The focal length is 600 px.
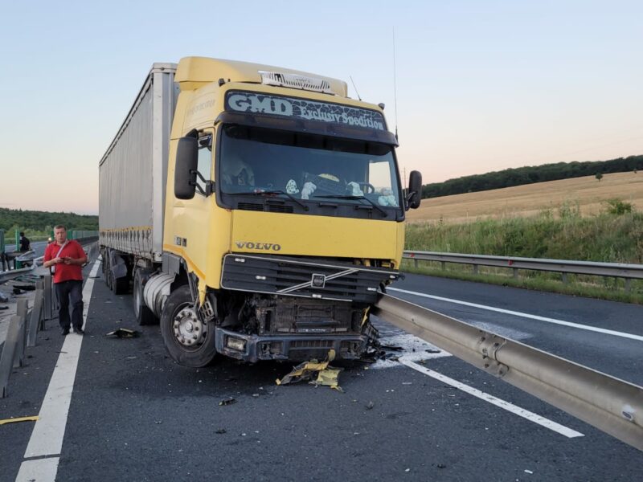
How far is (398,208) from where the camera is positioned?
647cm

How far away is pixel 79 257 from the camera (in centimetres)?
942

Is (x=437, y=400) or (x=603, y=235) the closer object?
(x=437, y=400)

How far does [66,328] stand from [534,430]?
7157 millimetres

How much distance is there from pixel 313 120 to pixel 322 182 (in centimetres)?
67

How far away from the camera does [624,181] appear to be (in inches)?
1834

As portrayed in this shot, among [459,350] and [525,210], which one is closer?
[459,350]

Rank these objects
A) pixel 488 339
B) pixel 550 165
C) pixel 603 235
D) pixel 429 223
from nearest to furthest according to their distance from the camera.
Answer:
pixel 488 339
pixel 603 235
pixel 429 223
pixel 550 165

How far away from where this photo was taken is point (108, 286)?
16.2 metres

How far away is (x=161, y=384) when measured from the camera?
20.6ft

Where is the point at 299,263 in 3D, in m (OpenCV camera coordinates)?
(-0.21, 0.22, 5.86)

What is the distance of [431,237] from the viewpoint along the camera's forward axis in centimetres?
2691

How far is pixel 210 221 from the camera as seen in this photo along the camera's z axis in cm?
586

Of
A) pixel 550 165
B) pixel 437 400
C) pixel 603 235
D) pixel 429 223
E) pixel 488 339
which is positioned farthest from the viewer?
pixel 550 165

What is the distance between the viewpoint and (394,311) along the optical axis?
5742 millimetres

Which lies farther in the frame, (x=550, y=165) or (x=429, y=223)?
(x=550, y=165)

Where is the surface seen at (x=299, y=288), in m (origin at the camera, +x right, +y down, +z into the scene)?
(-0.22, 0.47, 5.89)

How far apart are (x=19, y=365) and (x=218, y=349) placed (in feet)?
8.84

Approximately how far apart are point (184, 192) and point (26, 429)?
8.21 ft

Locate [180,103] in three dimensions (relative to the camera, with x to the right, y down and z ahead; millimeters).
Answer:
(-1824, -1783, 7805)

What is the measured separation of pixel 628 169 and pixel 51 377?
2421 inches

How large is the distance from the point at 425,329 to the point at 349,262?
147cm

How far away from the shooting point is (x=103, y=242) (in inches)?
706
